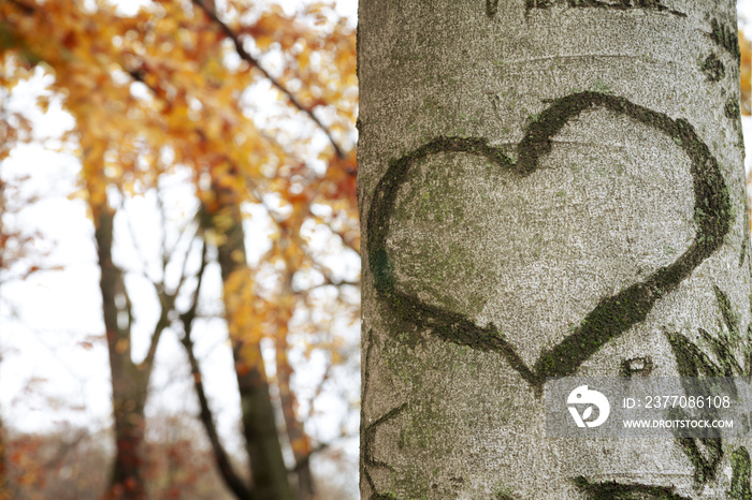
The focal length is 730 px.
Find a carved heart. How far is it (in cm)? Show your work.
Position in the image: (525, 163)
Edge pixels: (374, 285), (725, 195)
Span in pixels = √((725 − 374)² + (285 − 195)²) = 362 px
Real span ≈ 28.0 cm
Distance = focal length × real span ÷ span in pixels = 730 × 28.0 ÷ 362 = 56.5 cm
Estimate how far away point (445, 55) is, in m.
0.599
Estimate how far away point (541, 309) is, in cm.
54.0
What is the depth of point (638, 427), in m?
0.522
